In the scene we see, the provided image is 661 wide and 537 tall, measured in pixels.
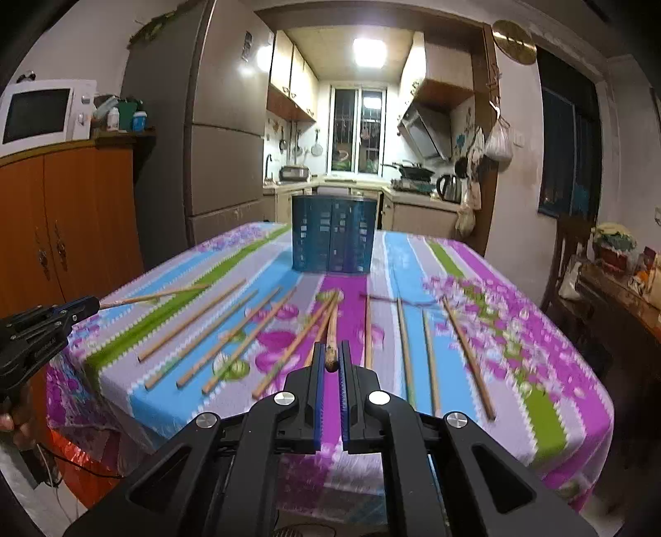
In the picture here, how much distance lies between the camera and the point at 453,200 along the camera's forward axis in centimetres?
159.1

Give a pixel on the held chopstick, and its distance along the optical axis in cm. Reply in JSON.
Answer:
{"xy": [331, 330], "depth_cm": 30.0}

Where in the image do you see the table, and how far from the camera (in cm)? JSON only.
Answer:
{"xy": [231, 330], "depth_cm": 28.5}

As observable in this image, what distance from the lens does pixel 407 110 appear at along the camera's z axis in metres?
1.981

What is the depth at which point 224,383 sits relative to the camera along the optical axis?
20.9 cm

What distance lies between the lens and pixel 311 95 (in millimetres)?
2532

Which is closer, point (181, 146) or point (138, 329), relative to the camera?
point (138, 329)

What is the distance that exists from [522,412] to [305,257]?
0.405 metres

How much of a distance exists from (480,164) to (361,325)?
4.694ft

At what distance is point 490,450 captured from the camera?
4.3 cm

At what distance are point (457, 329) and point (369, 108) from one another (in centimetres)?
366.7

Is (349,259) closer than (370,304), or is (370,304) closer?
(370,304)

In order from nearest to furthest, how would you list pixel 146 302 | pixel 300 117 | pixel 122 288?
1. pixel 146 302
2. pixel 122 288
3. pixel 300 117

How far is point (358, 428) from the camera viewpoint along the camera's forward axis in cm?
6.3

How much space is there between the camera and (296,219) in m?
0.438

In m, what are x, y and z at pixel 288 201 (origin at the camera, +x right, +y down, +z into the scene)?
(-0.320, -0.627, 1.912)

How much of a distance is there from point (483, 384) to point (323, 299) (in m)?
0.245

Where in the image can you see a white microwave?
(41,113)

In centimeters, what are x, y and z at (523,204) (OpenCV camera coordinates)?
(117.5, -47.0, 115.7)

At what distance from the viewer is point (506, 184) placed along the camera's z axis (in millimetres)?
1132
